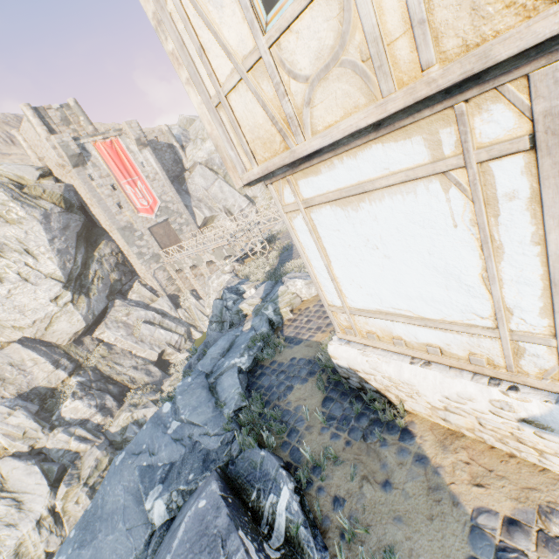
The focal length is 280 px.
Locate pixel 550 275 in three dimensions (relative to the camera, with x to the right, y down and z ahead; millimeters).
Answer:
(2162, -31, 2229)

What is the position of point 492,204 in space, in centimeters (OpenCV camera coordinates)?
(172, -60, 226)

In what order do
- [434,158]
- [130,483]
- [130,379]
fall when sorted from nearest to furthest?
[434,158], [130,483], [130,379]

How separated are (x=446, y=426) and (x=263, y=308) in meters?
5.53

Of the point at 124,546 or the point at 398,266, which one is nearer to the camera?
the point at 398,266

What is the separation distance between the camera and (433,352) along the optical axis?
358 cm

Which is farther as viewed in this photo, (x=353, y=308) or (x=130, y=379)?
(x=130, y=379)

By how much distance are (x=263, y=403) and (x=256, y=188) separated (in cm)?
3724

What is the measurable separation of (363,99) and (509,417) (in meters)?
3.55

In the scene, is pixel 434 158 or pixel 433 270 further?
pixel 433 270

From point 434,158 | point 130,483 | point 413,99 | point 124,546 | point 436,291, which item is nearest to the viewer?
point 413,99

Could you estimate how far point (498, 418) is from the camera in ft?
10.3

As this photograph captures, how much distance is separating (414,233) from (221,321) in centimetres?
1007

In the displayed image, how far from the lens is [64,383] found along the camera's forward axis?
22.4m

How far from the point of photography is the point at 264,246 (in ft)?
56.3

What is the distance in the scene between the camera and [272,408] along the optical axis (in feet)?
18.5

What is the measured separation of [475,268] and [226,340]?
706cm

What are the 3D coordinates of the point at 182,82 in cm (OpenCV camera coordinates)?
(-128, -261, 370)

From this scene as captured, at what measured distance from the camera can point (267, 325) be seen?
26.7ft

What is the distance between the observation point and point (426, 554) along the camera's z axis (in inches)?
115

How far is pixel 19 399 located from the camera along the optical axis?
68.5 feet

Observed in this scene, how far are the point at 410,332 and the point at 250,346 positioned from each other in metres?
4.49

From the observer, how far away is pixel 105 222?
29266mm
